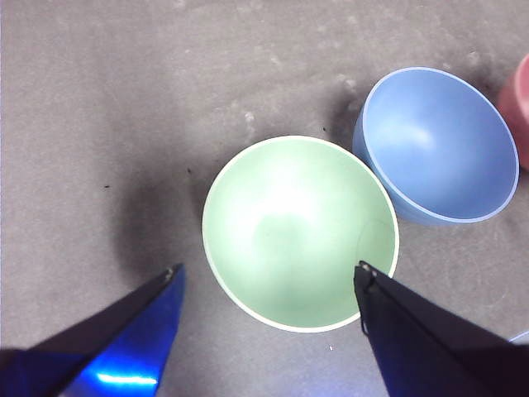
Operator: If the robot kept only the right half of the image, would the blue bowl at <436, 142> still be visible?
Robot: Yes.
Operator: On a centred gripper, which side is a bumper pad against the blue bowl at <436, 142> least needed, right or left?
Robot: Left.
